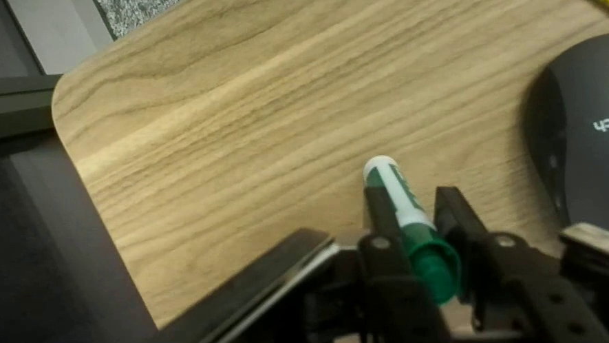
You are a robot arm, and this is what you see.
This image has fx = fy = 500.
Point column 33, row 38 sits 114.2 cm from the camera.
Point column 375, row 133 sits 25.5 cm from the camera.
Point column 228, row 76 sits 27.1 cm from the camera.
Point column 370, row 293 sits 10.6 cm from the camera.
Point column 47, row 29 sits 112.7 cm from the camera.
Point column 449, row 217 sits 14.8 cm from the camera.
